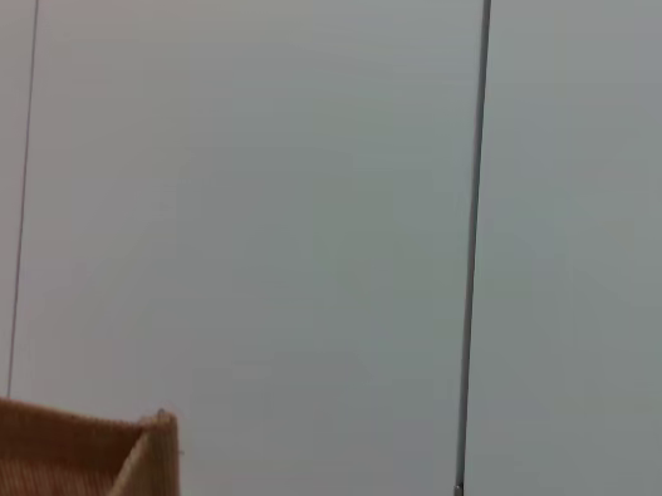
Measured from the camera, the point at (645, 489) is 34 cm away.
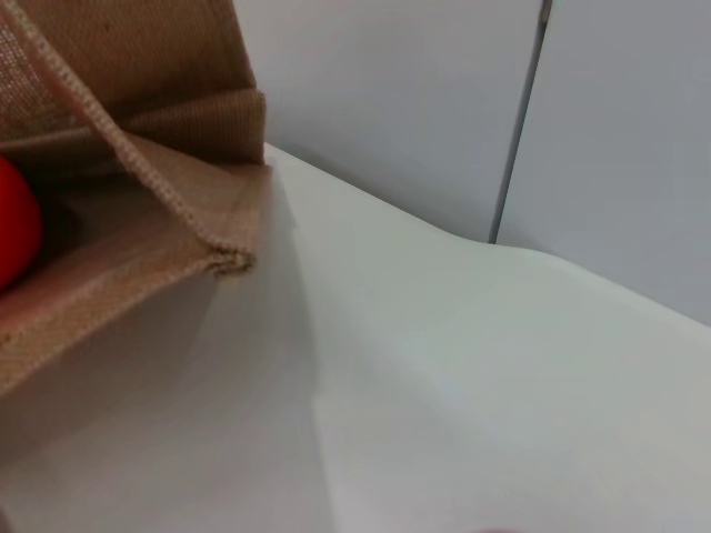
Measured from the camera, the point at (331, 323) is 30 cm away.
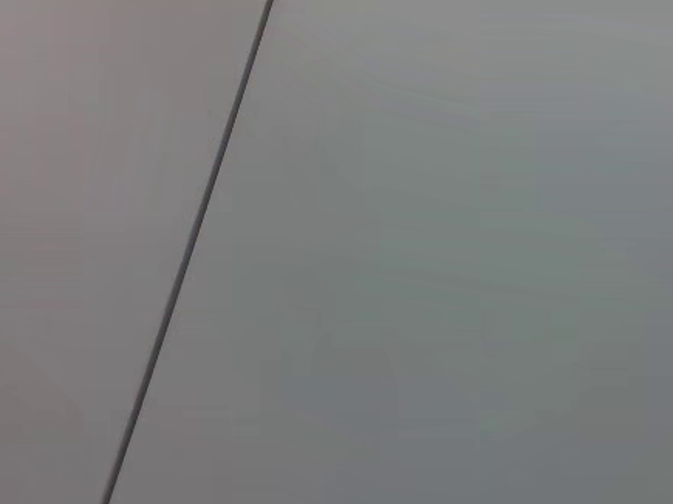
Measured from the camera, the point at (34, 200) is 50 cm away.
